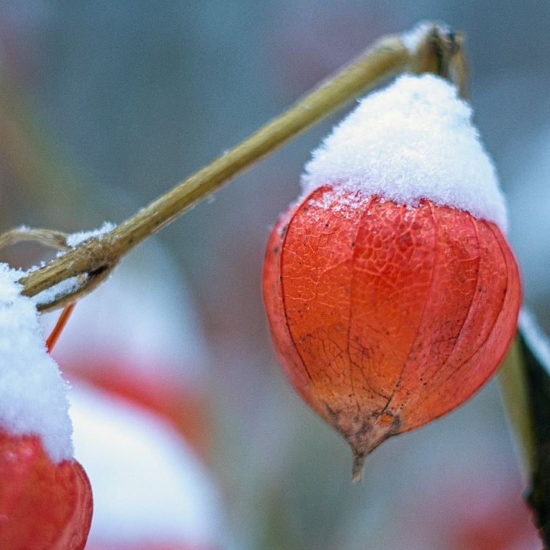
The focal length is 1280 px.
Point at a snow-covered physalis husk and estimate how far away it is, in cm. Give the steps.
Position in the image: (393, 266)
Edge pixels: (356, 474), (419, 78)
Size in the image = sqrt((419 - 356)^2 + (474 - 78)^2) = 401 px
Real size ≈ 7.1 cm
Distance = focal length * real size / size in the image = 1280 * 7.1 / 401 = 22.7 cm
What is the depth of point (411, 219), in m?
0.224
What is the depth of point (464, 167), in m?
0.234
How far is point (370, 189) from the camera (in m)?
0.228
